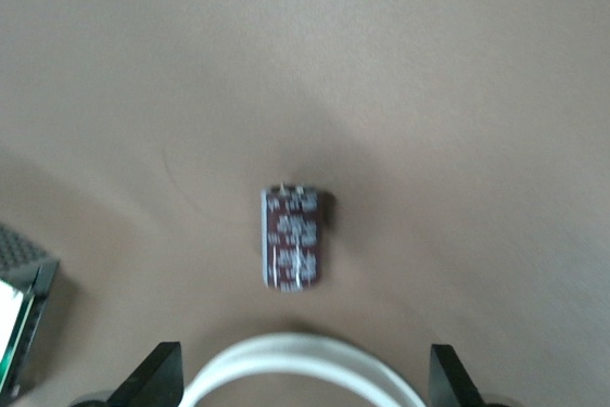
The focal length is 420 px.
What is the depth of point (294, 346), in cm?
22.4
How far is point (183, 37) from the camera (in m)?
0.21
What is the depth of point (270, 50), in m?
0.20
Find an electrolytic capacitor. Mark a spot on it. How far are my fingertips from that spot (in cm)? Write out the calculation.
Where the fingertips would meet: pixel (305, 366), depth ~ 16.4 cm
Electrolytic capacitor: pixel (294, 239), depth ~ 19.3 cm
Ahead = object depth - fingertip depth = 19.3 - 16.4 = 2.9 cm
Right of the fingertips ~ -0.7 cm
Down from the fingertips ~ -4.8 cm
Straight-line distance = sqrt(ahead**2 + right**2 + down**2) = sqrt(2.9**2 + (-0.7)**2 + (-4.8)**2) = 5.7 cm
